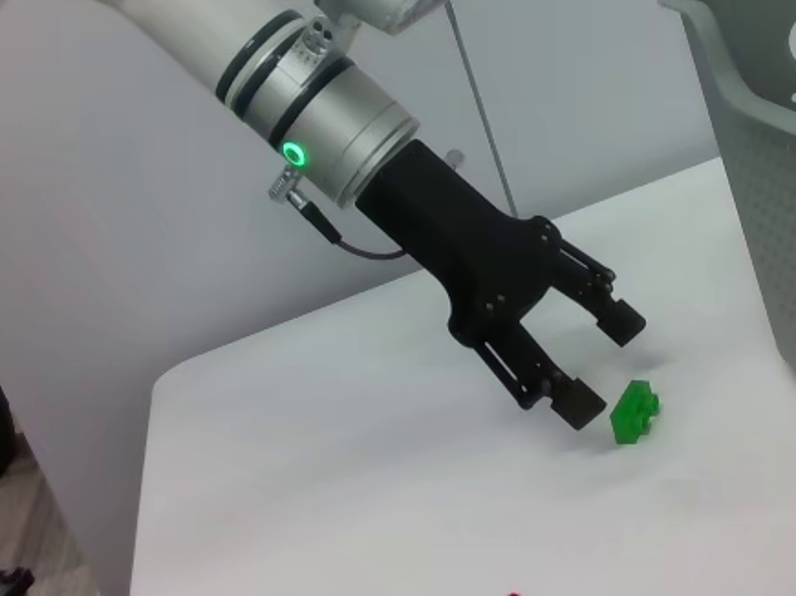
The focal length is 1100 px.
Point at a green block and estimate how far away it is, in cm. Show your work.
Location: (635, 410)
Edge pixels: (617, 441), (650, 389)
Size in pixels = sqrt((650 - 617)^2 + (441 - 389)^2) = 62 px
Physical size ≈ 3.0 cm
Distance = focal length * physical size / size in pixels = 1100 * 3.0 / 62 = 53.2 cm
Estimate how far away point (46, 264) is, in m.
0.79
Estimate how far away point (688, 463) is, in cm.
49.6
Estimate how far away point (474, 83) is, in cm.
82.3
